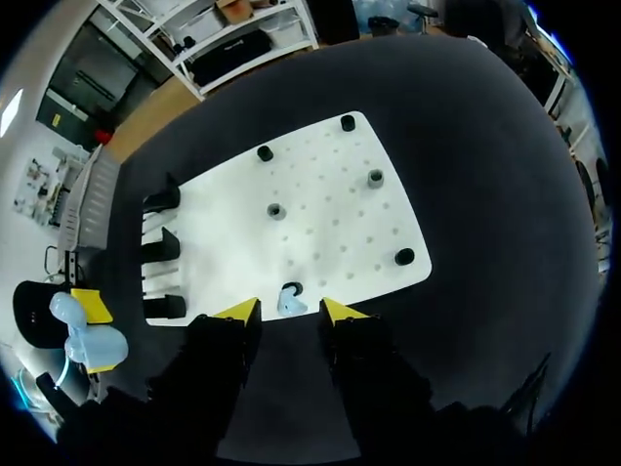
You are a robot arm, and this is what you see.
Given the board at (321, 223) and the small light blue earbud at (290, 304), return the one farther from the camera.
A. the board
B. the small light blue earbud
A.
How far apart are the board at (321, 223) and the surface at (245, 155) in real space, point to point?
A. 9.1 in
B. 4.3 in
B.
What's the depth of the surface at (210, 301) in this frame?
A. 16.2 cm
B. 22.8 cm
A.
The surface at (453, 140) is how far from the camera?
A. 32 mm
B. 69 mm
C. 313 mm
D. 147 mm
D.
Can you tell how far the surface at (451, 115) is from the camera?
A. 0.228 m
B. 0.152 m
B.
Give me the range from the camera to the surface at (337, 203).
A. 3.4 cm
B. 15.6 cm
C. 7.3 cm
B.
